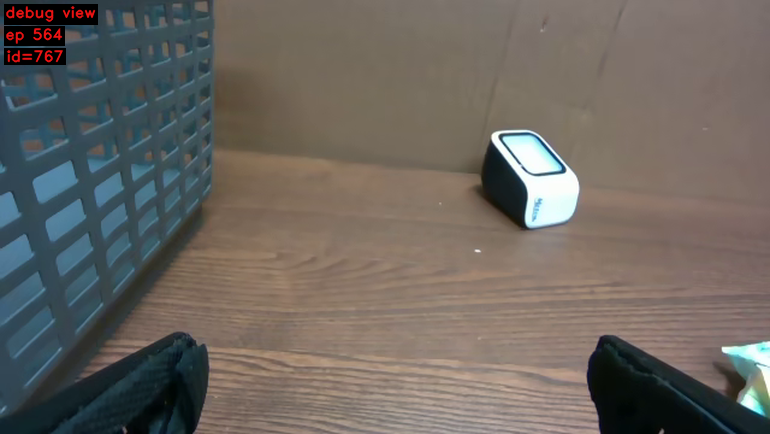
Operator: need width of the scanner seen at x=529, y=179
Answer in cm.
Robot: 14cm
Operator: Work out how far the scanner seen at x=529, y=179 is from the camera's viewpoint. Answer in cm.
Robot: 47cm
